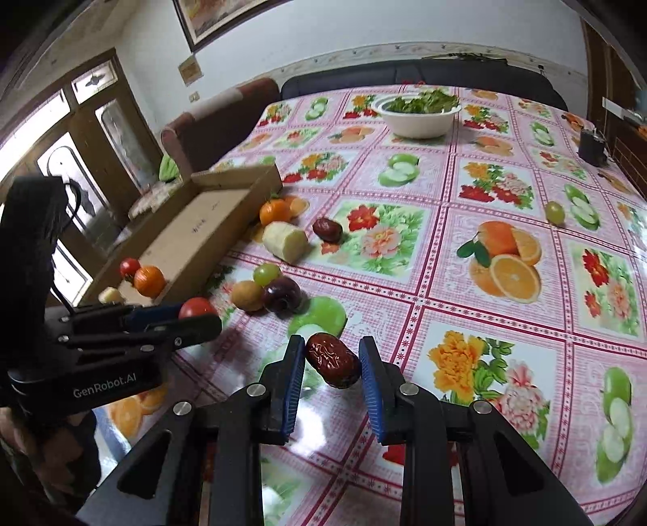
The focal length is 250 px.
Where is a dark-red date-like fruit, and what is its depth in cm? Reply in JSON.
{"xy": [331, 358], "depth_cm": 10.7}
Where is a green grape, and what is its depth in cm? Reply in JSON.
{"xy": [266, 272], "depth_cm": 19.7}
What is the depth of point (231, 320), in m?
0.20
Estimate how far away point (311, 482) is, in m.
0.10
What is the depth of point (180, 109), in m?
1.93
